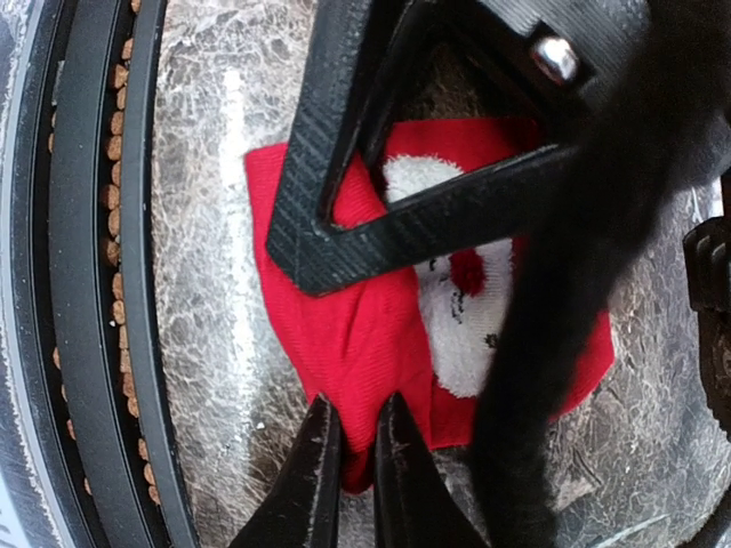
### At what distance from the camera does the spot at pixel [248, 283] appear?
Roughly 10.0 cm from the viewpoint.

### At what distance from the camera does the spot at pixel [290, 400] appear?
Roughly 10.1 cm from the viewpoint.

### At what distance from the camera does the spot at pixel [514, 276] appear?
Roughly 9.7 cm from the viewpoint.

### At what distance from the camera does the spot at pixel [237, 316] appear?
Roughly 10.1 cm from the viewpoint.

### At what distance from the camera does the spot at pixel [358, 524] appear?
Roughly 10.3 cm from the viewpoint.

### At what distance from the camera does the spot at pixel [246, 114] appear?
Roughly 9.9 cm from the viewpoint.

